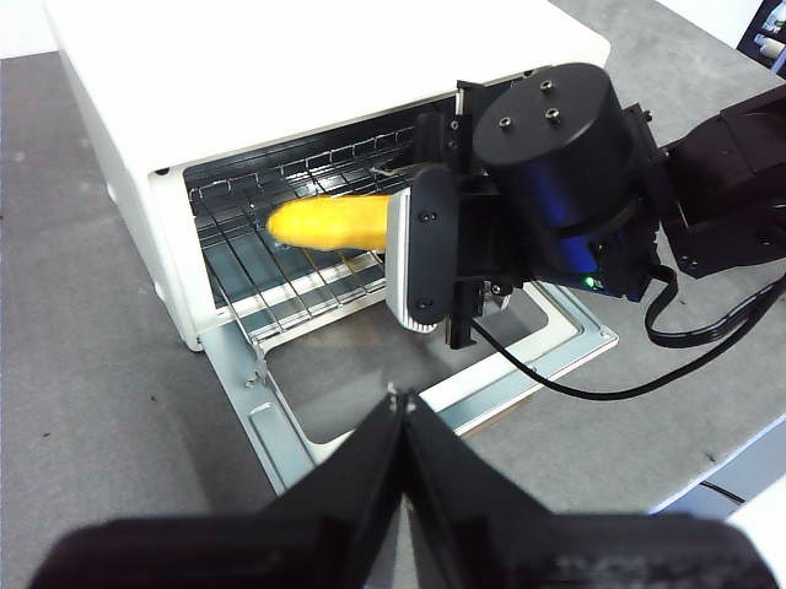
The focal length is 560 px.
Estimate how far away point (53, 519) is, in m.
0.360
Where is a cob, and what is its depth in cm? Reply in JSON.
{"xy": [329, 223], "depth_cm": 36.2}
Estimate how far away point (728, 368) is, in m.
0.503
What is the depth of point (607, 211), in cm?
23.6
